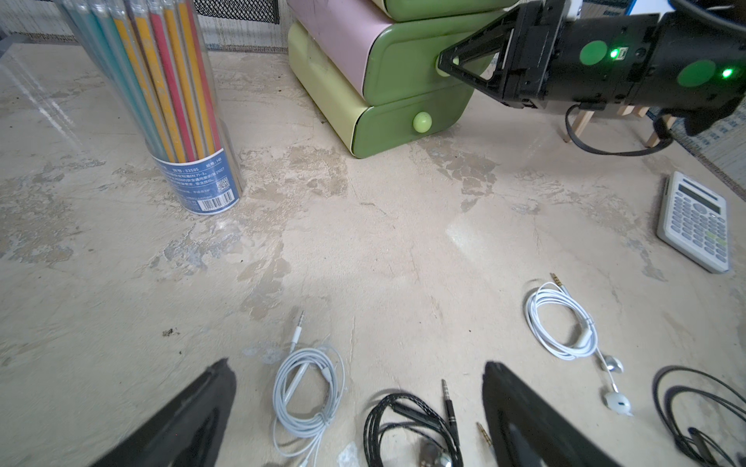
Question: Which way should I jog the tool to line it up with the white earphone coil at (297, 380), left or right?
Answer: left

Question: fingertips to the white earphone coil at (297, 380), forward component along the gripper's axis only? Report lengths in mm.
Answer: 70

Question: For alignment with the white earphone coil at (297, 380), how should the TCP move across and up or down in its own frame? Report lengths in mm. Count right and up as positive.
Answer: (-50, -105)

